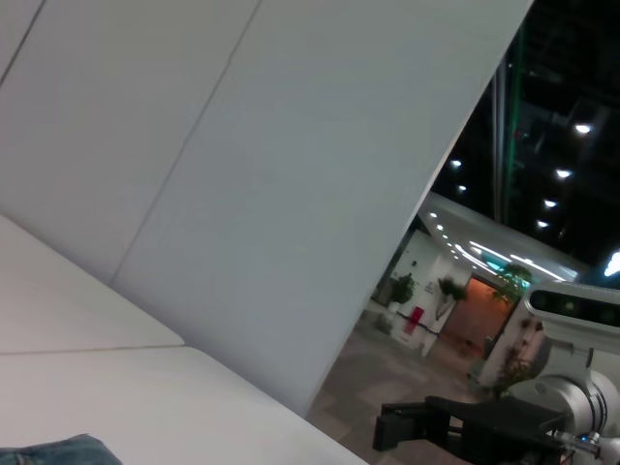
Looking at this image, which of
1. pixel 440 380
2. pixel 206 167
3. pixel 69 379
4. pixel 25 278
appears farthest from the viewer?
pixel 440 380

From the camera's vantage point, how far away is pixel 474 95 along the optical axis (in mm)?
801

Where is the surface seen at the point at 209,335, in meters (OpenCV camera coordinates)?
(-0.141, 0.151, 0.887)

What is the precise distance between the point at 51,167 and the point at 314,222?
478 mm

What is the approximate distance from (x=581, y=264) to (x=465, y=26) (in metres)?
5.24

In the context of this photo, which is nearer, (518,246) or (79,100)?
(79,100)

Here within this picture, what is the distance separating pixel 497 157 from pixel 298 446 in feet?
16.11

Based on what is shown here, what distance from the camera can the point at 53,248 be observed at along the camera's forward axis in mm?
991

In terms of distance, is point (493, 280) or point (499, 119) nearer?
point (499, 119)

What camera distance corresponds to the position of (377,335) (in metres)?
5.58

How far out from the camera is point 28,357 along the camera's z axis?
56.5 centimetres

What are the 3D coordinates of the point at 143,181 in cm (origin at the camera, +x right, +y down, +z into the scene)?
(-25.6, -8.6, 95.0)

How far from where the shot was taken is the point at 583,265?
5.47 metres

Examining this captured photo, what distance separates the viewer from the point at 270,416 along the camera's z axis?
734 millimetres

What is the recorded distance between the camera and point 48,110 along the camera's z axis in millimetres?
1020

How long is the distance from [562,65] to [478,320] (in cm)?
242.6

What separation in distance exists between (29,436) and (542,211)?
569.1cm

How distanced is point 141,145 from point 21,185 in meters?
0.24

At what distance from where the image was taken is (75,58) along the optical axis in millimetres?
1015

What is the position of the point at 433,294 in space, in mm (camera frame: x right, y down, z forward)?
(1209, 557, 5517)

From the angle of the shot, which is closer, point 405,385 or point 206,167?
point 206,167

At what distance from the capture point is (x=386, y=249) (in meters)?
0.82

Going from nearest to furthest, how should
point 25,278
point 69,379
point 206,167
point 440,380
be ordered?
point 69,379 → point 25,278 → point 206,167 → point 440,380
